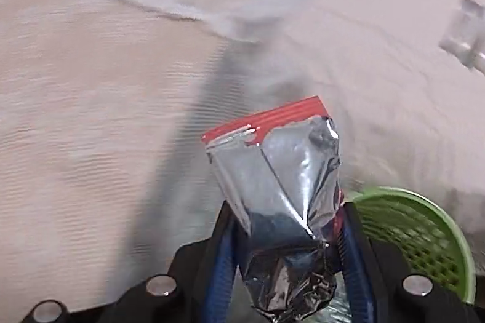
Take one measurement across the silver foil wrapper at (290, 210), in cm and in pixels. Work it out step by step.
Physical size ~ 6.6 cm
Endpoints: (263, 112), (318, 309)
Size in pixels = sqrt((318 - 263)**2 + (309 - 112)**2) = 205 px
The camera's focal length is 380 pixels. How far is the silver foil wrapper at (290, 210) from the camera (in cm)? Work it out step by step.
Distance = focal length * physical size / size in pixels = 380 * 6.6 / 205 = 12.2 cm
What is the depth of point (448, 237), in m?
0.504
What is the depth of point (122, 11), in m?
0.221
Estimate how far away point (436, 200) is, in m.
0.580
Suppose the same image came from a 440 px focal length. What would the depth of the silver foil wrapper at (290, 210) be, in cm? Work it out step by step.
Distance = focal length * physical size / size in pixels = 440 * 6.6 / 205 = 14.2 cm
